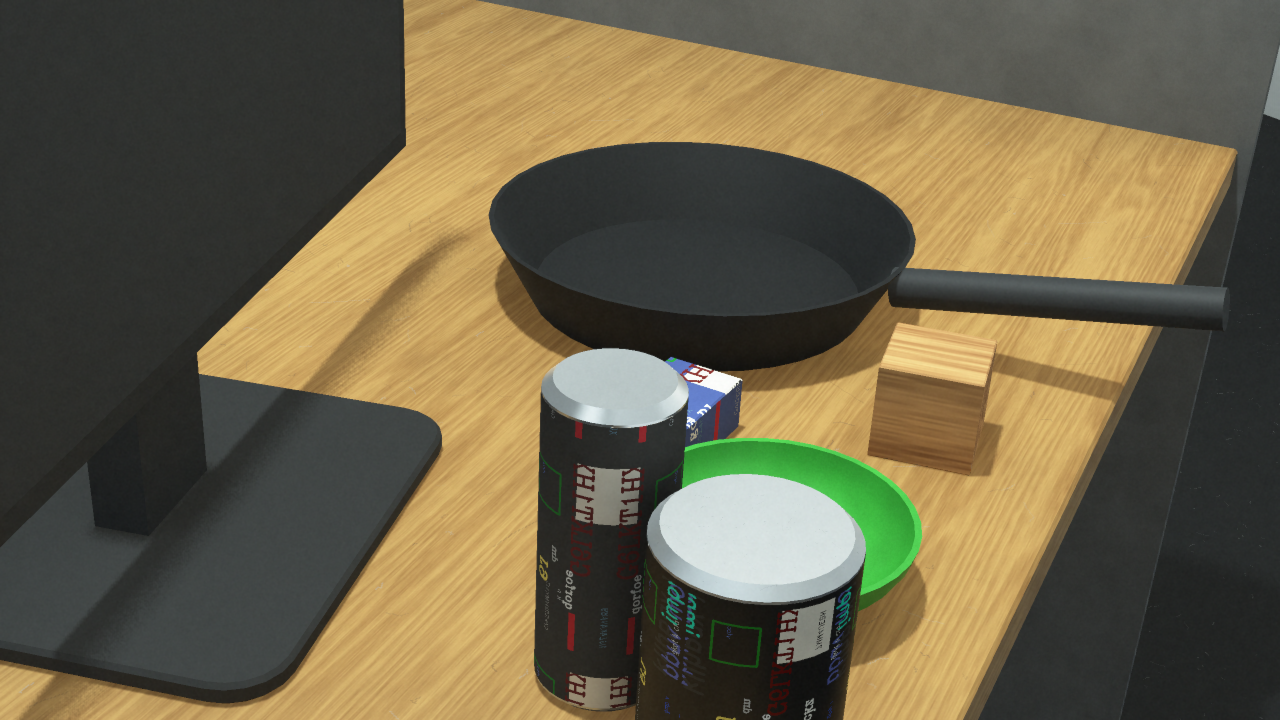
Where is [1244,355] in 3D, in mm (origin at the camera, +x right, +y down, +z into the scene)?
(823, -6, 2316)

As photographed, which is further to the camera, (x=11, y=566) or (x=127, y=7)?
(x=11, y=566)

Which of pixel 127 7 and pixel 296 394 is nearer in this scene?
pixel 127 7

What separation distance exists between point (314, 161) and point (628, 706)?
0.317 meters

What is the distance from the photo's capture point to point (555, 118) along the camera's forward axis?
1216mm

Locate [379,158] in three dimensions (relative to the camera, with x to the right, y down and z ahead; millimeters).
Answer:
(-138, -107, 899)

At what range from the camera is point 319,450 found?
78.9cm

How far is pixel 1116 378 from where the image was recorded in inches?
35.89

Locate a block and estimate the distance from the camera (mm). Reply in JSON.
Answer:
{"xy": [931, 398], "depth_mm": 804}

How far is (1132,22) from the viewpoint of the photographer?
1.226 meters

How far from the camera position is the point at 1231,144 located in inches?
48.45

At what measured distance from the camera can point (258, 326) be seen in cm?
91.5

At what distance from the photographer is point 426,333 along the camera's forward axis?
3.010 feet

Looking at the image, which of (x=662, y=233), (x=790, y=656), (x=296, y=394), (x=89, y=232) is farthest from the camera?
(x=662, y=233)

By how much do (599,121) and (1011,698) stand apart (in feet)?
2.185

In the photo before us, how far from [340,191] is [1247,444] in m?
1.554

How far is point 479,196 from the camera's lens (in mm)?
1085

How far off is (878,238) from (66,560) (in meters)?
0.496
